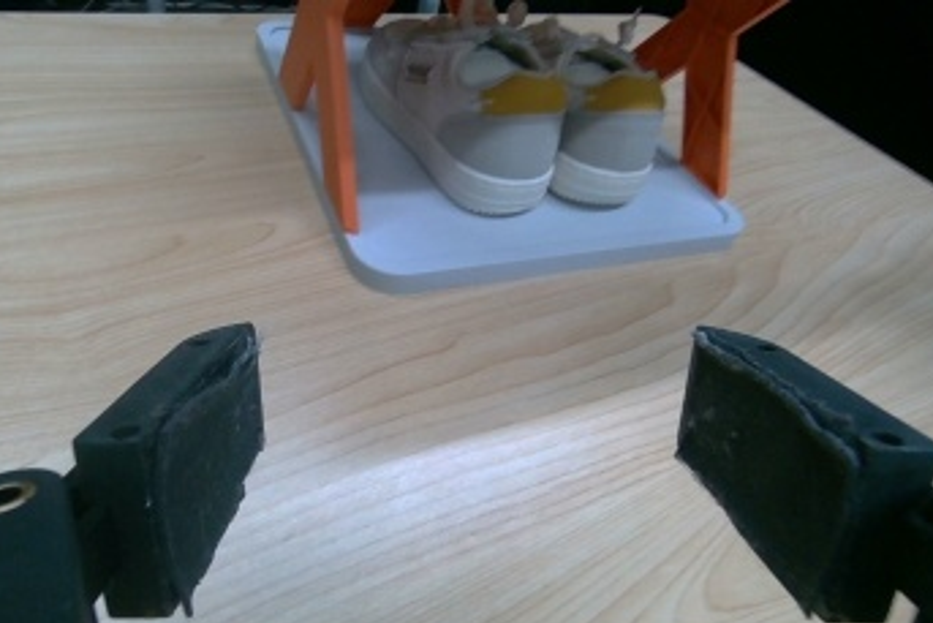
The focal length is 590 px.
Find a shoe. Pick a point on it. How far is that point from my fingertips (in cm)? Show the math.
Where the fingertips would meet: pixel (466, 366), depth ≈ 11.4 cm
Shoe: pixel (461, 88), depth ≈ 28.1 cm
Ahead = object depth − fingertip depth = 28.1 − 11.4 = 16.7 cm
Right of the fingertips ≈ 1.2 cm
Down from the fingertips ≈ -12.1 cm
Straight-line distance = √(ahead² + right² + down²) = √(16.7² + 1.2² + (-12.1)²) = 20.7 cm
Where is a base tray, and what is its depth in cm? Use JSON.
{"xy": [425, 246], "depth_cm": 28.2}
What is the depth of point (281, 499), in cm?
19.5
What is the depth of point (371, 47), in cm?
35.3
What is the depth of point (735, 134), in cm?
45.7
